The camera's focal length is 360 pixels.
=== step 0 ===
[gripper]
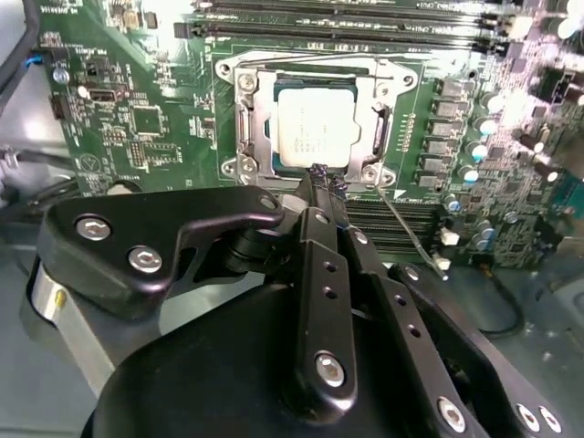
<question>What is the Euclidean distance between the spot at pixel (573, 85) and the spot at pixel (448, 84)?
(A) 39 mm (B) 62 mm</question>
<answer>B</answer>
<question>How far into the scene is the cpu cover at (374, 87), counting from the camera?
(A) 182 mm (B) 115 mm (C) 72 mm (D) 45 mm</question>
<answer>A</answer>
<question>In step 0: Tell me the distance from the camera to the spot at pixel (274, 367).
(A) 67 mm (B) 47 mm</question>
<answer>A</answer>
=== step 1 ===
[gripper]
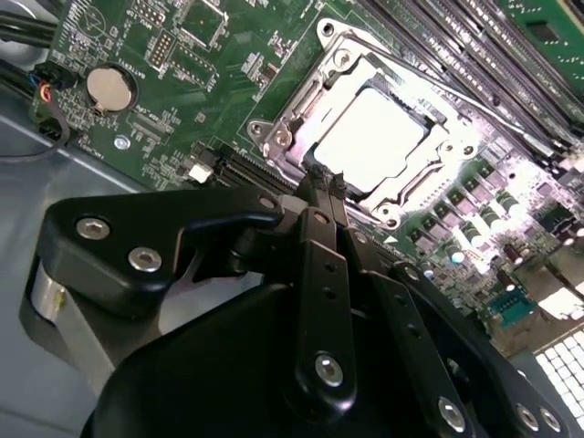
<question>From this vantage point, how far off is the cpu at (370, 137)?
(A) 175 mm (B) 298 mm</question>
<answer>A</answer>
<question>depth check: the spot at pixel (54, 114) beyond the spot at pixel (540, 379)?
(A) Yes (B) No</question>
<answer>B</answer>
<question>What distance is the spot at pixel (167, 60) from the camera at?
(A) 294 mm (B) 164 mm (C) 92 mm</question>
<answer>B</answer>
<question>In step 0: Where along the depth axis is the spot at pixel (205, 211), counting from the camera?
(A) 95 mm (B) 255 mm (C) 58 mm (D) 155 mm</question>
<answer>A</answer>
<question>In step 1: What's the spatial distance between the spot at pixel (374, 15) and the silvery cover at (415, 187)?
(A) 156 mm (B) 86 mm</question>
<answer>B</answer>
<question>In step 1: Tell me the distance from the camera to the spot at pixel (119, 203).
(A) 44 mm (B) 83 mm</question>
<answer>B</answer>
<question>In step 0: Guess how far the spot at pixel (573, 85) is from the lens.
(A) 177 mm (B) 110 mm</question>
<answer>A</answer>
